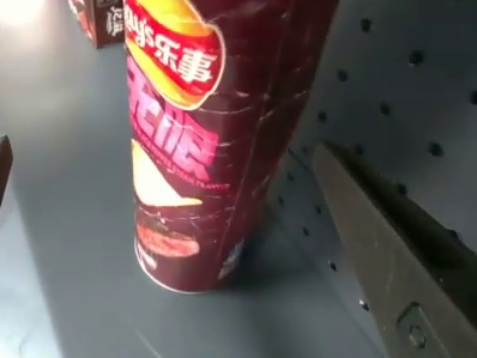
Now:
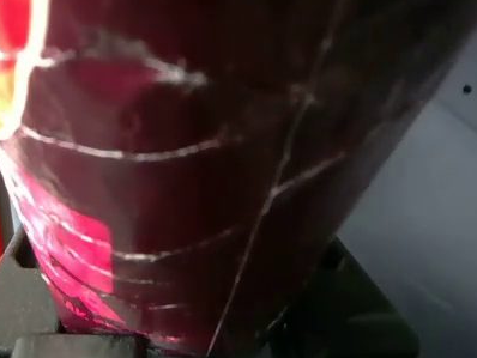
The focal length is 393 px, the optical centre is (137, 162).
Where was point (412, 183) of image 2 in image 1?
hidden
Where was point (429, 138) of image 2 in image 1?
hidden
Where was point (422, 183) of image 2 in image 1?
hidden
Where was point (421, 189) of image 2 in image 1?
hidden
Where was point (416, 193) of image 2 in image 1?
hidden
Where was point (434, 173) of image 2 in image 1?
hidden
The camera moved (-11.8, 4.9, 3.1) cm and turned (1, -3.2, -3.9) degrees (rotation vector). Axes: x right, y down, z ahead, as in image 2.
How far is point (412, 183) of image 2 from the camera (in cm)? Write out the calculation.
Match in image 1: hidden, so can't triangulate
Estimated depth ≈ 22.7 cm
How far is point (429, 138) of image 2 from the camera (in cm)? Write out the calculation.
Match in image 1: hidden, so can't triangulate
Estimated depth ≈ 24.2 cm
